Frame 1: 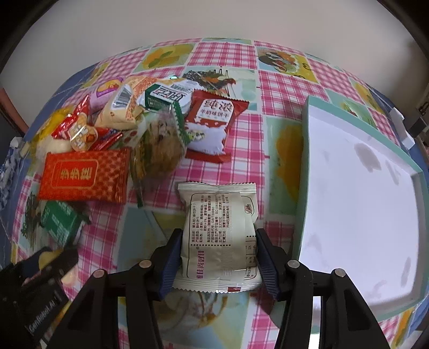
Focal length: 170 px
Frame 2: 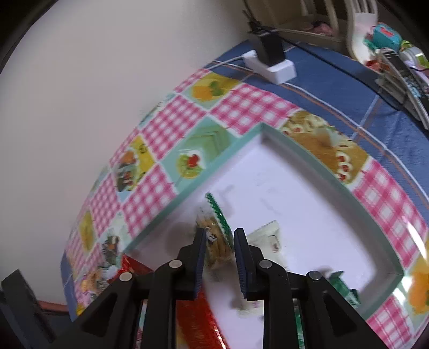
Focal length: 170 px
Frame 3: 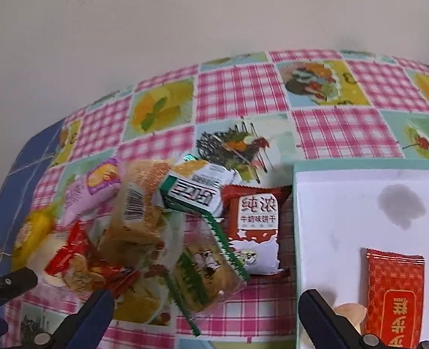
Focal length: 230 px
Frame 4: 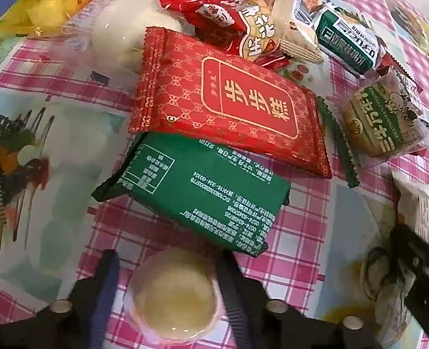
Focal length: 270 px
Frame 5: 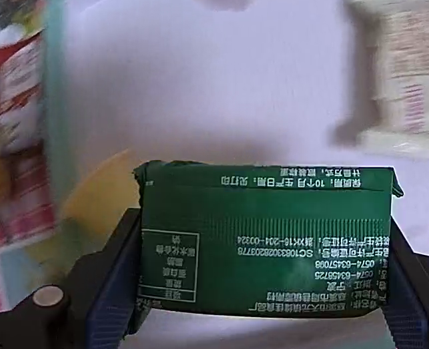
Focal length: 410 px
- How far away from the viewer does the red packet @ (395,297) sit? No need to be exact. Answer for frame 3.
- 118 mm
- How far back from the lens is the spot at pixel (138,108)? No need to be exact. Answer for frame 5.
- 219 mm
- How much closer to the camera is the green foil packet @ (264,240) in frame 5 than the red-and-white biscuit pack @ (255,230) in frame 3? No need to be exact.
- 73 mm
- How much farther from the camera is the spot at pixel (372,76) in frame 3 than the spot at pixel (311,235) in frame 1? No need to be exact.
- 171 mm
